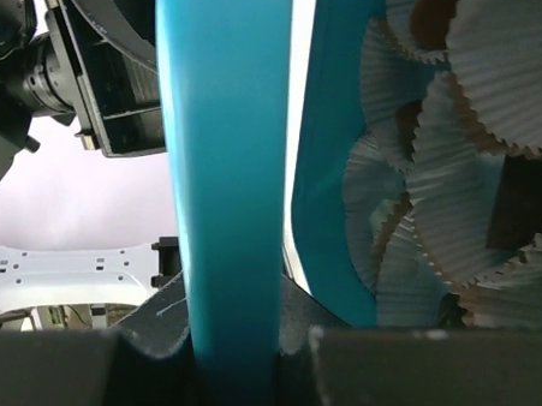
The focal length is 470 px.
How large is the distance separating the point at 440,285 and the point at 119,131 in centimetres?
18.0

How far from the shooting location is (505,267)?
0.140 m

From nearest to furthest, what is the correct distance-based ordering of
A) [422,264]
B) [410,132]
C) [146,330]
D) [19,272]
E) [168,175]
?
[146,330] → [410,132] → [422,264] → [19,272] → [168,175]

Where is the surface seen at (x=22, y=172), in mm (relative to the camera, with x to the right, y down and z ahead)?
(-448, -55, 813)

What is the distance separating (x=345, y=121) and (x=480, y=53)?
9.9 centimetres

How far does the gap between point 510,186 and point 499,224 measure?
0.039 ft

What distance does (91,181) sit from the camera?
845mm

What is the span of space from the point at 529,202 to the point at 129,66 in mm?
195

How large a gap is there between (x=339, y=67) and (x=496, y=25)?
0.088 meters

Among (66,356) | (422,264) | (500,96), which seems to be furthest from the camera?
(422,264)

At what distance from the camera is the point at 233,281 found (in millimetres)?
62

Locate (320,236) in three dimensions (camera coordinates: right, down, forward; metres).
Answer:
(0.028, 0.018, 0.272)

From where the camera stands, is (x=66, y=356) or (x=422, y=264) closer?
(x=66, y=356)

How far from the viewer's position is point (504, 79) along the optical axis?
14.8 cm

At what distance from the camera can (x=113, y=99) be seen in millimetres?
248

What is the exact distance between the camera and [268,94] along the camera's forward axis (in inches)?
2.03

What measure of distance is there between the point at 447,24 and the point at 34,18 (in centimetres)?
24.9

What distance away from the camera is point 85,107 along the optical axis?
25.5cm

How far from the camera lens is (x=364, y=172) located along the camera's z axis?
0.264 metres

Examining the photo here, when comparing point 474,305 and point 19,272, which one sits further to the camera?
point 19,272

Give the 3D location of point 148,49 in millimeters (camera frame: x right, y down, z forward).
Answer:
(-62, -78, 231)

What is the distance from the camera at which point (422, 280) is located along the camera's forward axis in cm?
22.4

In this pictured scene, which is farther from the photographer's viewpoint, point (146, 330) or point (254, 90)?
point (146, 330)
